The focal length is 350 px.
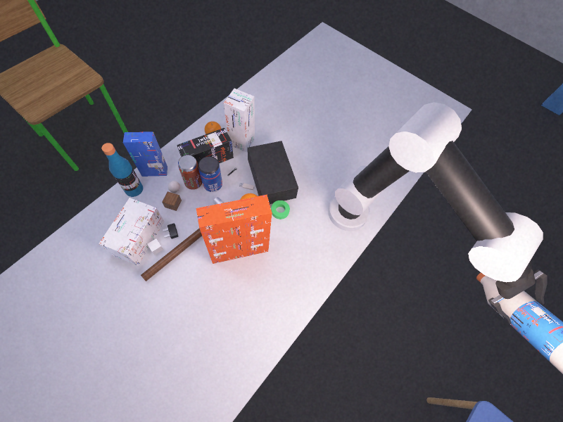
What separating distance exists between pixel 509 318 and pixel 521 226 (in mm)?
288

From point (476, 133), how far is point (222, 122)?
2.024 metres

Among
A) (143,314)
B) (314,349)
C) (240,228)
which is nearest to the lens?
(240,228)

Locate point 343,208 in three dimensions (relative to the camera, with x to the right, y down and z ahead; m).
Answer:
(0.190, -0.008, 1.057)

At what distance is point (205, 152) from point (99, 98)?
5.683 feet

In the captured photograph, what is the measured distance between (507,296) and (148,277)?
94.1 centimetres

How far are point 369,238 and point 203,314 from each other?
0.574 m

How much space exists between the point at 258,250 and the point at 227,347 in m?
0.290

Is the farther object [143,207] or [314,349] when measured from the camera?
[314,349]

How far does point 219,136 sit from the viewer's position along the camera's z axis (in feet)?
3.792

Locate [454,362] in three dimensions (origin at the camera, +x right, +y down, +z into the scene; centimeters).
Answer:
(90.0, 78.7, 179.3)

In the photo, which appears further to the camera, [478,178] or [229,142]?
[229,142]

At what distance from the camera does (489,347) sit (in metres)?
1.837

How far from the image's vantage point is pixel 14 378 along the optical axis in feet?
2.943

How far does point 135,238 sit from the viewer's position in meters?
0.982

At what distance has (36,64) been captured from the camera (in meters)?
1.900

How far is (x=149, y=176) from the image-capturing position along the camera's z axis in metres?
1.185

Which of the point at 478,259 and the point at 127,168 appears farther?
the point at 127,168

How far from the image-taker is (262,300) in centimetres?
102.6

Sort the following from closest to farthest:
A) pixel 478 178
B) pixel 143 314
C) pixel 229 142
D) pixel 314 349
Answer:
pixel 478 178 < pixel 143 314 < pixel 229 142 < pixel 314 349

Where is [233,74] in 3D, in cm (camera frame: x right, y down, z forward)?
(-36.1, -102.0, 259.1)

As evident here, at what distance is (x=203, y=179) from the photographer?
111.4 cm

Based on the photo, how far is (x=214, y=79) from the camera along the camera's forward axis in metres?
2.559
